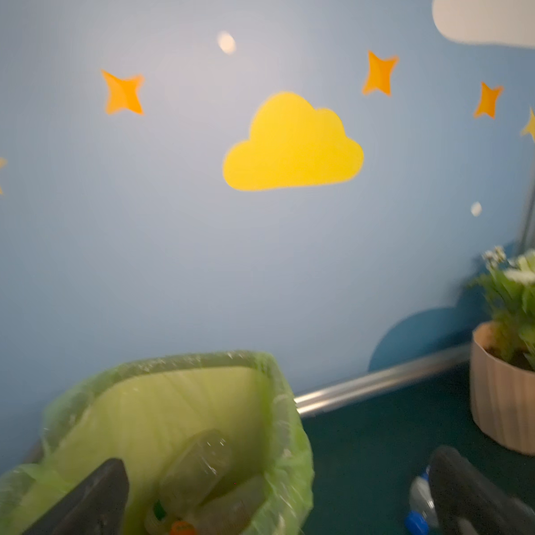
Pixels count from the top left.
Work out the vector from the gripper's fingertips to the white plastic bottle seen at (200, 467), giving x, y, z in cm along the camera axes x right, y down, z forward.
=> -9.9, 17.0, 32.0
